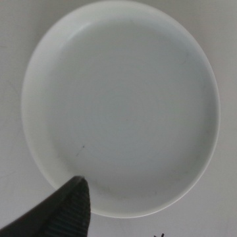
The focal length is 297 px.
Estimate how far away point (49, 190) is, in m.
0.297
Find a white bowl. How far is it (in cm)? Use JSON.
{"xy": [120, 105], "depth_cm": 28.3}
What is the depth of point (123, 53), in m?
0.276
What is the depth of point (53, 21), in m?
0.282
